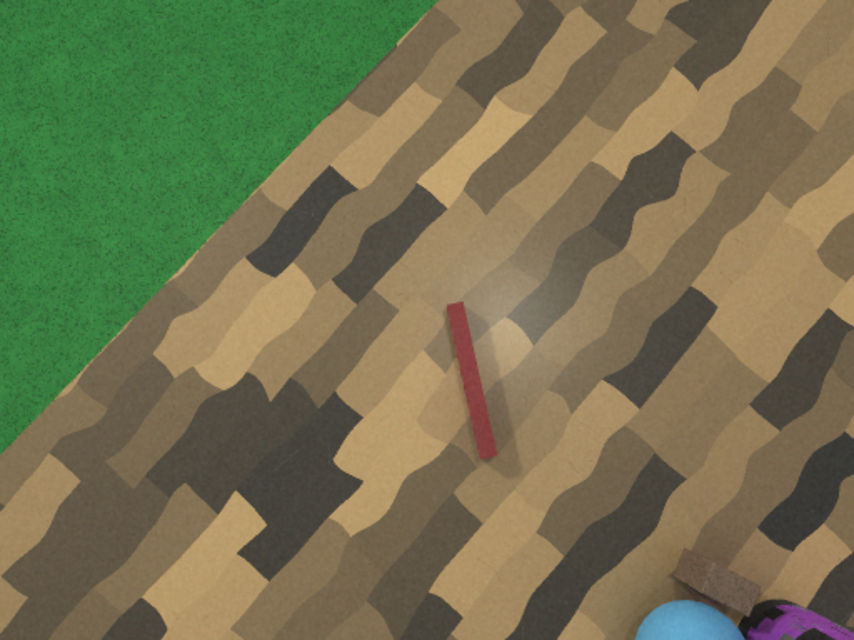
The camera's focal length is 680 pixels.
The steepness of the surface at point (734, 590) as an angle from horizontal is 0°.
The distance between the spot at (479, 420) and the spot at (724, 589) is 7.4 in.
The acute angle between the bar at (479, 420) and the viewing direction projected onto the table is 13°.
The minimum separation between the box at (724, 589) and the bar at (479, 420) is 5.8 in.
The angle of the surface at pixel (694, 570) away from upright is 0°.
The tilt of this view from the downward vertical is 8°.
